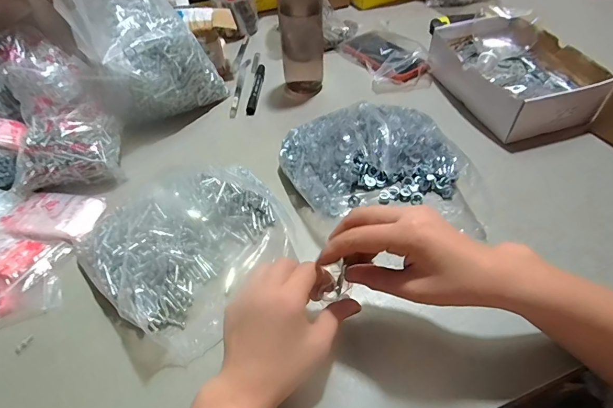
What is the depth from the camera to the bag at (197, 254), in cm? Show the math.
Edge pixels: (118, 317), (269, 190)
Actual span across the line of sight ≈ 22.4 cm
Apparent span = √((269 - 118)² + (317 - 190)²) = 197 px
Focal length ≈ 380 px
Depth = focal length · actual span / apparent span = 380 · 22.4 / 197 = 43.2 cm
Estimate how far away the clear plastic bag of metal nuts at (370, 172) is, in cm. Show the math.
Edge pixels: (280, 172), (476, 172)
Actual span across the line of sight ≈ 25.1 cm
Apparent span = 476 - 280 = 196 px
Depth = focal length · actual span / apparent span = 380 · 25.1 / 196 = 48.7 cm
